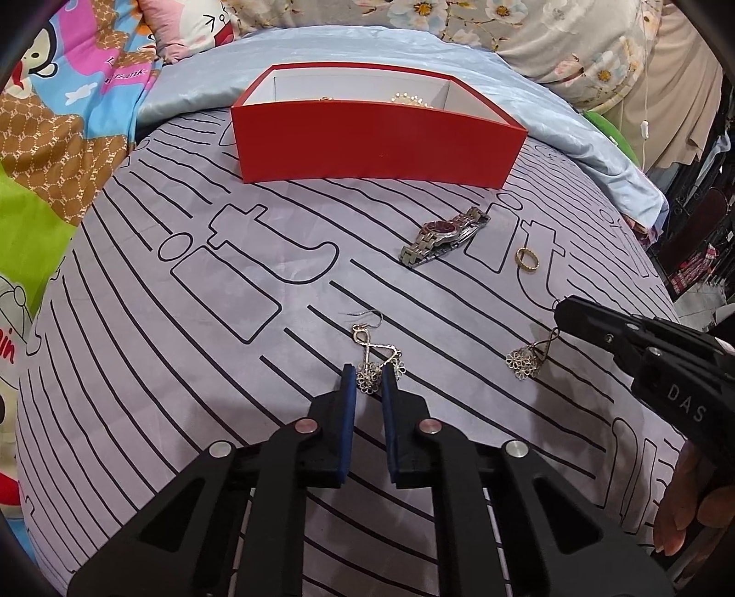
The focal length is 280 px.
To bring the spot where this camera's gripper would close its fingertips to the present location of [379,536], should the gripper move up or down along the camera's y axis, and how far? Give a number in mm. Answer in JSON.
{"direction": "down", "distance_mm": 66}

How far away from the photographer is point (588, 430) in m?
0.118

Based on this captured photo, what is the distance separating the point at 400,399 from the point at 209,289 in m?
0.117

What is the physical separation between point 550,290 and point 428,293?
97 mm

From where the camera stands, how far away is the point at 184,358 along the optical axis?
0.388 ft

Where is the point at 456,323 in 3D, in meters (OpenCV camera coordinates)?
(0.049, 0.014, 0.149)

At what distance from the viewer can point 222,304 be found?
137 mm

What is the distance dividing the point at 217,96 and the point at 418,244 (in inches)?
13.05

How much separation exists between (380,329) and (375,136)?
0.135 m

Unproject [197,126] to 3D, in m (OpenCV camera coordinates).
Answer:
(-0.208, -0.210, 0.251)

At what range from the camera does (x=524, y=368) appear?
0.453ft

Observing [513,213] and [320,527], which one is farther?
[513,213]

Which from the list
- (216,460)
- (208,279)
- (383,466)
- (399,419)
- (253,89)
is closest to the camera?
(216,460)

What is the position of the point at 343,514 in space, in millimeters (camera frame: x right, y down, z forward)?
(-10, 90, 93)

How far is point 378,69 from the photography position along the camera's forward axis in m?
0.259

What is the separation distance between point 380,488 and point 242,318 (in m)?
0.105

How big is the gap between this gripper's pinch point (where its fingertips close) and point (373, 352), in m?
0.010

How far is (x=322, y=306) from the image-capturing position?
0.145 m

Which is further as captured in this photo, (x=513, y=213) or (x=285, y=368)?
(x=513, y=213)

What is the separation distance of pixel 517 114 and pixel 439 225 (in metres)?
0.328

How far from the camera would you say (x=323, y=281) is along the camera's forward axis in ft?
0.502

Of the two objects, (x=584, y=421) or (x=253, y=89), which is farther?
(x=253, y=89)

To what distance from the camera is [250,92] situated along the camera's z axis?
6.92 inches

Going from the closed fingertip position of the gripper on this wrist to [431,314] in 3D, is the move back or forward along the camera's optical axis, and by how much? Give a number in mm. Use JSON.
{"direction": "forward", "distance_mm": 20}

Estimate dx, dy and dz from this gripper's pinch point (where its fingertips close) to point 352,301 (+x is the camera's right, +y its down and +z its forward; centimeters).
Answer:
(-0.8, -3.3, 1.8)

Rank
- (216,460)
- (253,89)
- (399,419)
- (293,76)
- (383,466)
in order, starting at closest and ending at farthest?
(216,460)
(399,419)
(383,466)
(253,89)
(293,76)

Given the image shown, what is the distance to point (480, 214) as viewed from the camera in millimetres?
191
